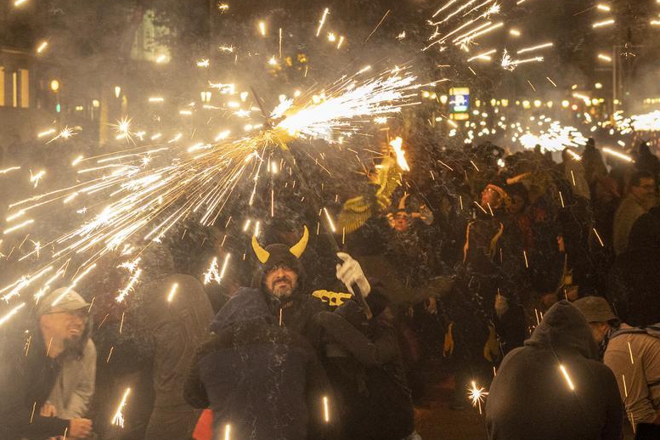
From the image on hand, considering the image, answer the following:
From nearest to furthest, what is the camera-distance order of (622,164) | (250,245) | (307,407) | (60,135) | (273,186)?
(307,407), (250,245), (273,186), (60,135), (622,164)

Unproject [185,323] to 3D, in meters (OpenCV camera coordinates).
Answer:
(-0.83, 0.60, 6.83)

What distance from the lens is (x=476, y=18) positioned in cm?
1220

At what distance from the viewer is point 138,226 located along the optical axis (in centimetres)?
871

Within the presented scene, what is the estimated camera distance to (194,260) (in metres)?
8.45

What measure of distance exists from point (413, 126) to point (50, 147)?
4.06 meters

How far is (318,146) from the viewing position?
1117 centimetres

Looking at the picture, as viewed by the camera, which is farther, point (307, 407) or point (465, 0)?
point (465, 0)

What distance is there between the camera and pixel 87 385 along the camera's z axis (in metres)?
6.48

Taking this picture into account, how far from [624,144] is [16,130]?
78.0 feet

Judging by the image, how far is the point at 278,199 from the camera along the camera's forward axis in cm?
974

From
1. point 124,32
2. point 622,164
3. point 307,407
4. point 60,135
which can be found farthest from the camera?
point 124,32

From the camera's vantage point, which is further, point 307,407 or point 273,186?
point 273,186

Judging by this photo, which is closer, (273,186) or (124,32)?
(273,186)

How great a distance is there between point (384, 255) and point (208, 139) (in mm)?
2641

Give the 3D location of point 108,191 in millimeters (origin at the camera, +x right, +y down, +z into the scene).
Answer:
(-2043, -262, 10905)

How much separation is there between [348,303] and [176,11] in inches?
842

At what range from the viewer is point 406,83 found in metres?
10.2

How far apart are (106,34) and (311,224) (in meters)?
20.3

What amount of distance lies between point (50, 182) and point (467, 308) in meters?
4.81

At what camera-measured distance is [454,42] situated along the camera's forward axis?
11.6m

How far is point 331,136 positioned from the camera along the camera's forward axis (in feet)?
32.2

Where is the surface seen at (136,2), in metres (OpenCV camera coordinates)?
(-4.08, -4.59, 24.94)
